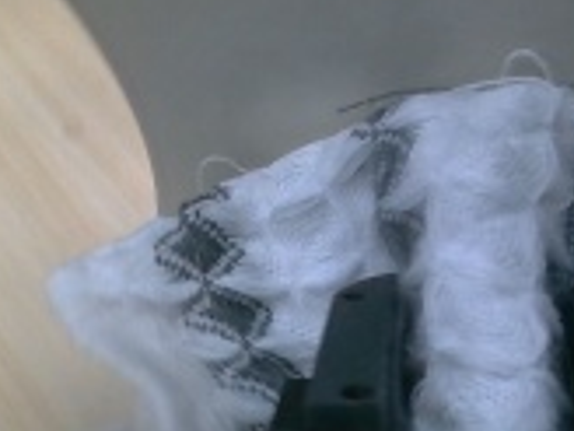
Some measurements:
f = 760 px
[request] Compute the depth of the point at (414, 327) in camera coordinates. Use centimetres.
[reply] 9.4 centimeters.
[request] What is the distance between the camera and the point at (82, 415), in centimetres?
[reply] 15.9 centimeters.
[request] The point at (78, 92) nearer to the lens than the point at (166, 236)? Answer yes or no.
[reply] No.
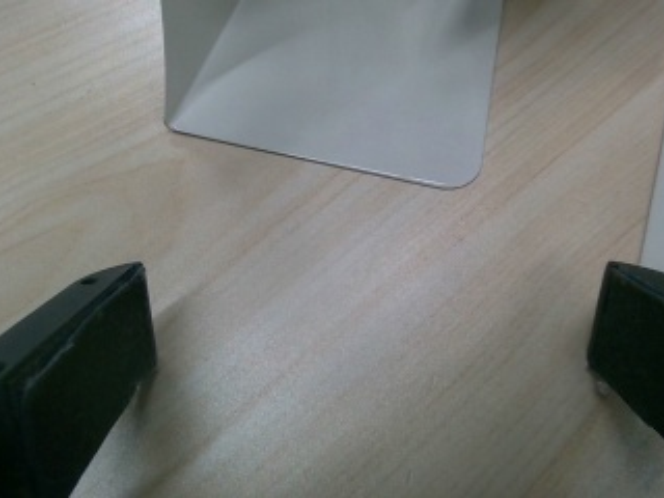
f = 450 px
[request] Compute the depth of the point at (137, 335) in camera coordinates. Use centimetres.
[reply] 8.0 centimeters.
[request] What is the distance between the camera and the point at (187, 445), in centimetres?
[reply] 8.9 centimeters.
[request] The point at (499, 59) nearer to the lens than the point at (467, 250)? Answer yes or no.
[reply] No.
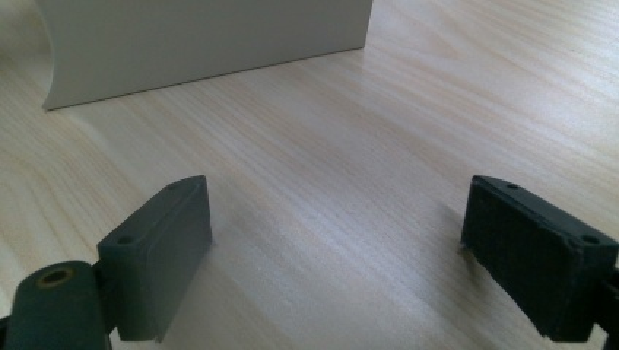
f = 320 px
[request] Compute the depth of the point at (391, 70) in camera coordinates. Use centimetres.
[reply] 13.8 centimeters.
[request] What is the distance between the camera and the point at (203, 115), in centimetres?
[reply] 12.6 centimeters.
